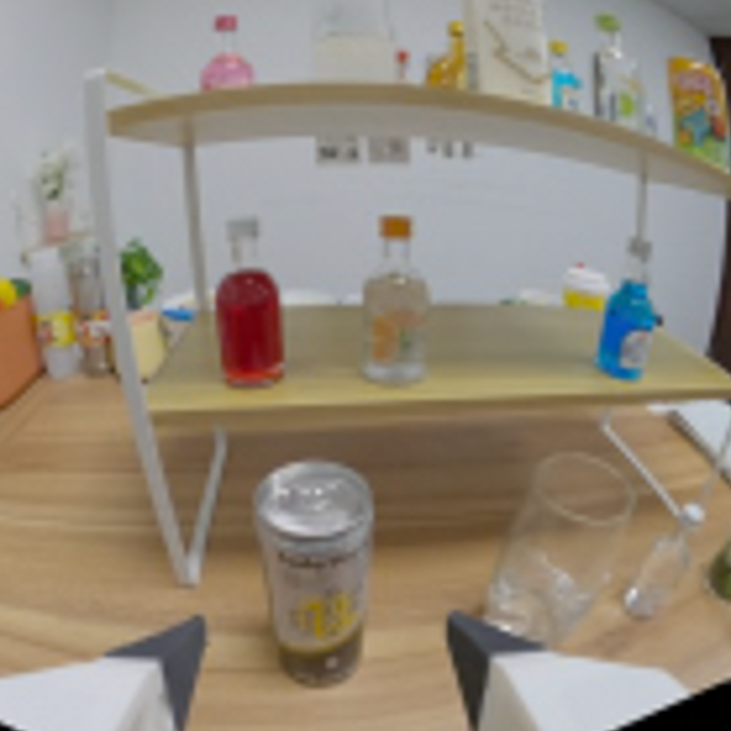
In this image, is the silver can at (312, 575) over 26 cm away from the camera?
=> no
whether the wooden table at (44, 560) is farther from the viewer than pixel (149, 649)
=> yes
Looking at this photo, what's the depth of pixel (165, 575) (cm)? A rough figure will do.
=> 31
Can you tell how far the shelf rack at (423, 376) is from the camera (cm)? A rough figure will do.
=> 28
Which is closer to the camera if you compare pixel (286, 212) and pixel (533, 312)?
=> pixel (533, 312)
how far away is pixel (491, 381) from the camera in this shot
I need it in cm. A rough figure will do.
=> 29
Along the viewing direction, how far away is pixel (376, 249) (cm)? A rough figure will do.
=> 205
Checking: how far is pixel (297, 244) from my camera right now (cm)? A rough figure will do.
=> 199
